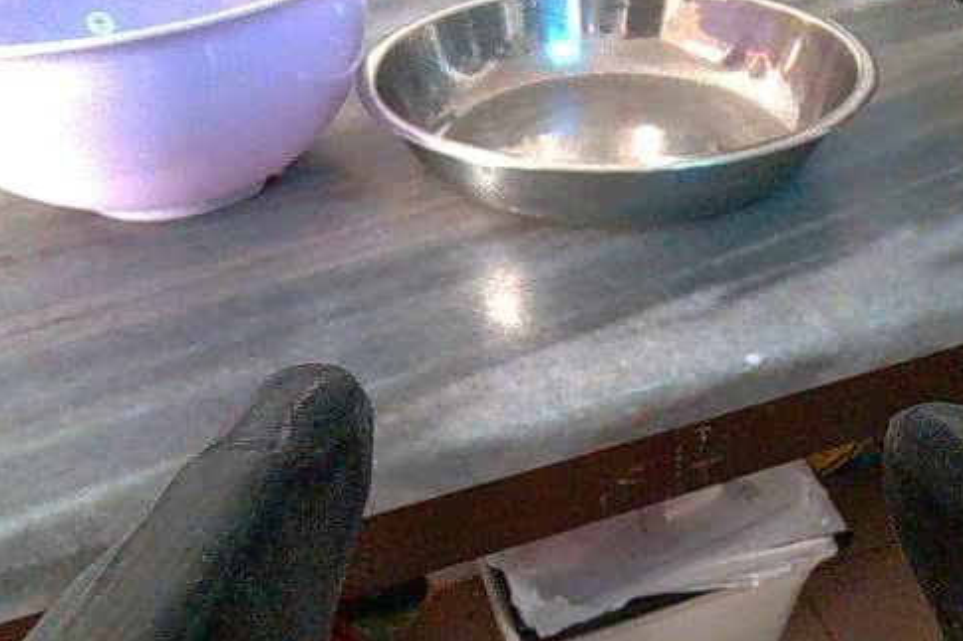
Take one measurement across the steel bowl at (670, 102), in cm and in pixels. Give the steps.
Actual size ≈ 14.0 cm
Opposite edges: (375, 117), (871, 93)
Size in the image = sqrt((871 - 375)^2 + (117 - 93)^2) = 497 px
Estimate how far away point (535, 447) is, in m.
0.181
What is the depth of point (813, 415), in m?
0.209
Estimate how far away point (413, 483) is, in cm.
17.6
